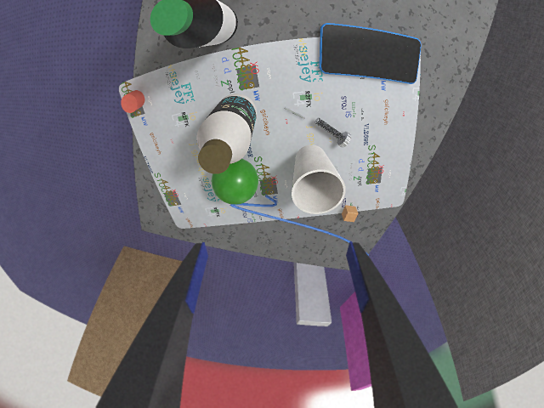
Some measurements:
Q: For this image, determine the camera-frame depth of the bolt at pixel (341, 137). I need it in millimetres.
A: About 329 mm.
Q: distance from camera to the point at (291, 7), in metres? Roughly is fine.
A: Around 0.23 m.
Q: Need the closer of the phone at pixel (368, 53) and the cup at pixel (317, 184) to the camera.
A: It's the phone.
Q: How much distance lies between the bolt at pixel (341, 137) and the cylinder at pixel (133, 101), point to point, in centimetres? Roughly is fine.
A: The distance is about 30 cm.
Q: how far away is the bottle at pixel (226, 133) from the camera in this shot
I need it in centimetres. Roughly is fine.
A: I'd estimate 22 cm.
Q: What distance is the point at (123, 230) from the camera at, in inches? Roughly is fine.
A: Depth: 63 in.
